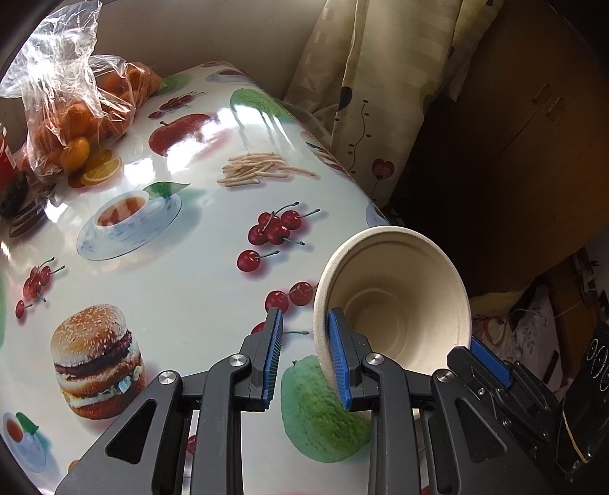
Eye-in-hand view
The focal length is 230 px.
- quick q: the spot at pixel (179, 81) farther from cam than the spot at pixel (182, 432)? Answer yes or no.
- yes
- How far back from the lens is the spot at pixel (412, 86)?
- about 264 millimeters
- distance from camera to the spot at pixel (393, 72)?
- about 255 millimeters
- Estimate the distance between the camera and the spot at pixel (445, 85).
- about 489 millimeters
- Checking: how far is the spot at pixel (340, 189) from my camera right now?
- about 226 millimeters
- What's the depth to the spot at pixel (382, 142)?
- about 353 millimeters
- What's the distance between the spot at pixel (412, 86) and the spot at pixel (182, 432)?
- about 436 millimeters
